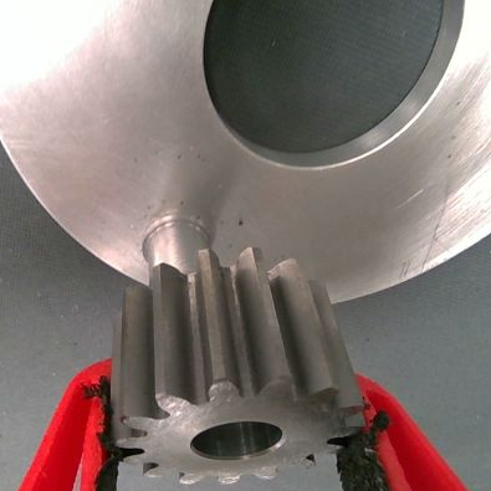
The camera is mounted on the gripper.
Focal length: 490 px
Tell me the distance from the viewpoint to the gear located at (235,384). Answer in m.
Estimated at 0.067 meters.
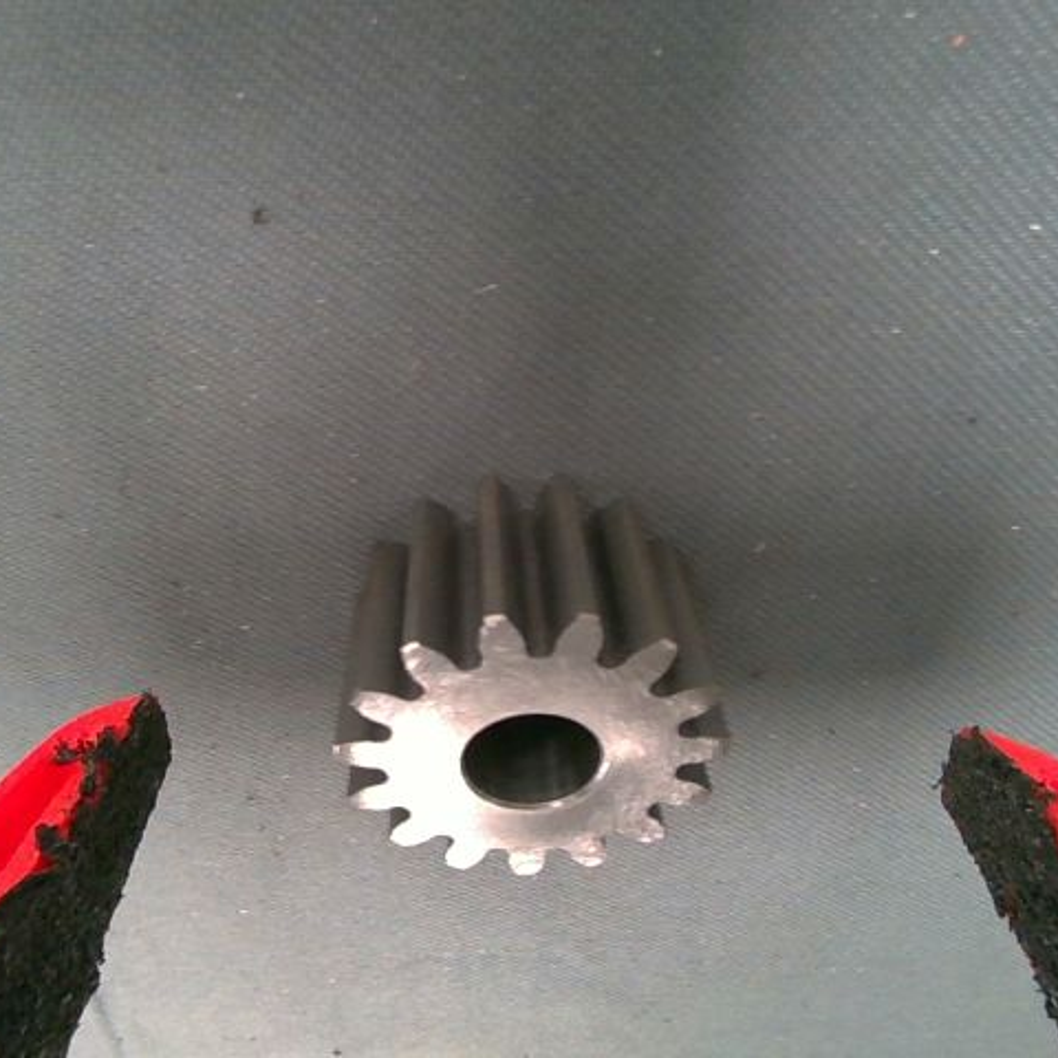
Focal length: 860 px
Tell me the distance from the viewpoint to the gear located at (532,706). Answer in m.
Estimated at 0.084 meters.
